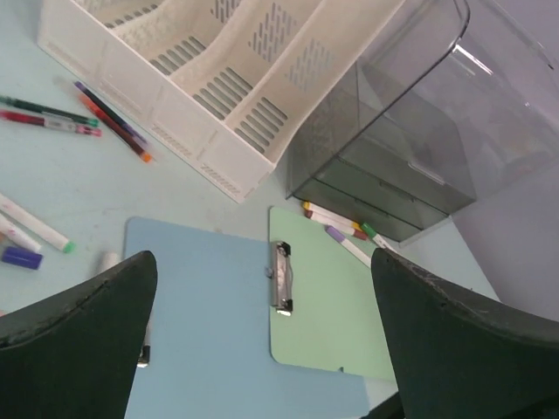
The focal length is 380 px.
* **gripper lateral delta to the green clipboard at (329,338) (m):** right by 0.085
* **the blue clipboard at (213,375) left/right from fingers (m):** left by 0.051
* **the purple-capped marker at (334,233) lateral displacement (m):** right by 0.108
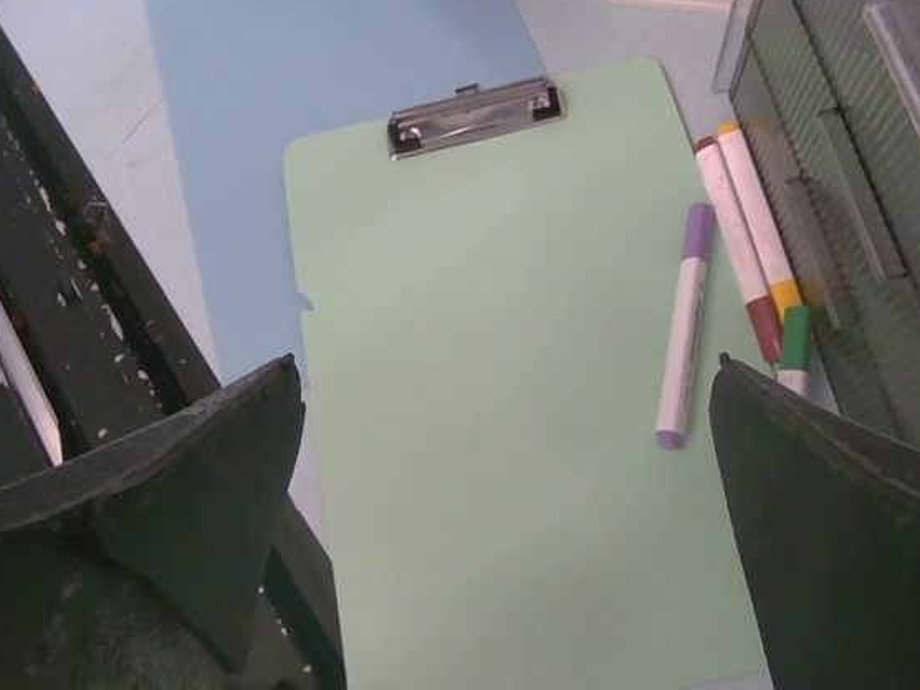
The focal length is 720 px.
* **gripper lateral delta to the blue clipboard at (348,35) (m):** left by 0.098
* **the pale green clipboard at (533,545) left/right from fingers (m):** right by 0.011
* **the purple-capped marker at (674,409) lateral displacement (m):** right by 0.075
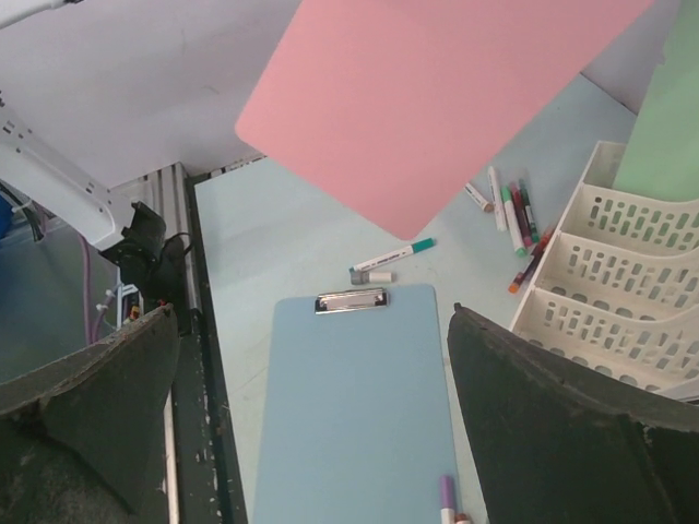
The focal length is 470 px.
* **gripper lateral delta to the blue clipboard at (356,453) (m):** right by 0.045
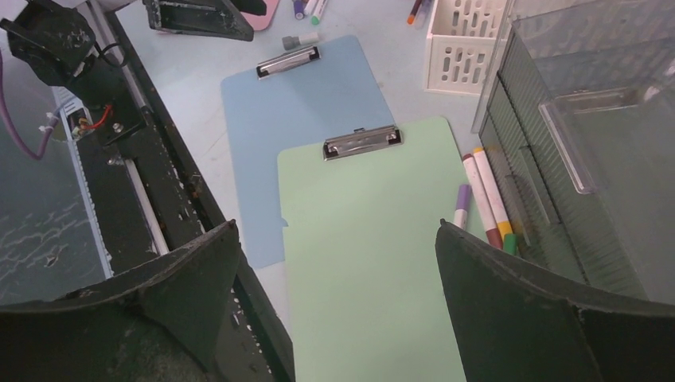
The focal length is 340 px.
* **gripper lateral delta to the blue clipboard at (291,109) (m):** left by 0.065
